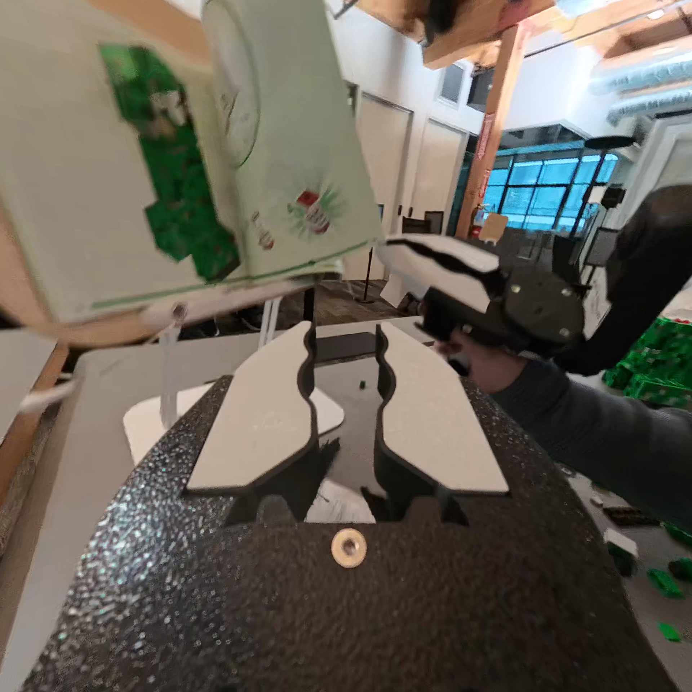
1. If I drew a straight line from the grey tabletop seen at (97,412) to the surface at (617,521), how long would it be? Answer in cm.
Around 56.7 cm
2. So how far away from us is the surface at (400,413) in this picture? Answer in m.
Around 0.081 m
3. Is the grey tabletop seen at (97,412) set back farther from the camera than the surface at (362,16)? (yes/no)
No
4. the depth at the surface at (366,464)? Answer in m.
Around 0.316 m
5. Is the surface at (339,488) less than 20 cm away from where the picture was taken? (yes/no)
No
